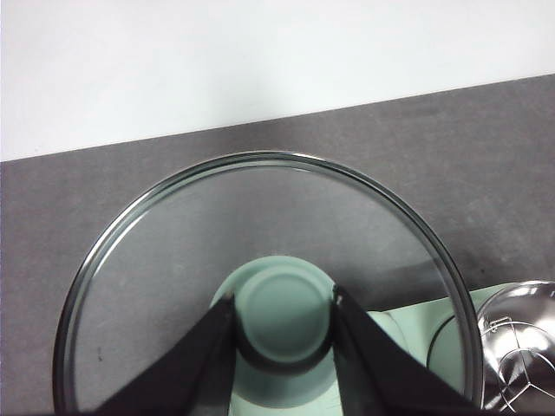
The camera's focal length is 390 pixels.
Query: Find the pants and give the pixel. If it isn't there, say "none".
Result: none
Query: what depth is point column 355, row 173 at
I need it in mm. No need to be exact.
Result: approx. 172 mm
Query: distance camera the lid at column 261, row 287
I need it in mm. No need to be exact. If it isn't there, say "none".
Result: approx. 110 mm
